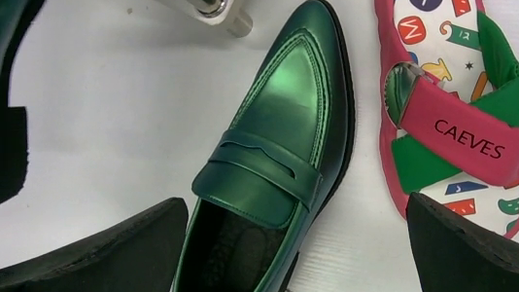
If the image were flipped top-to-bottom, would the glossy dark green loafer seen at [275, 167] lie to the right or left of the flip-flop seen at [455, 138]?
left
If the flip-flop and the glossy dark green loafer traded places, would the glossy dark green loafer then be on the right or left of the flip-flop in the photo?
right
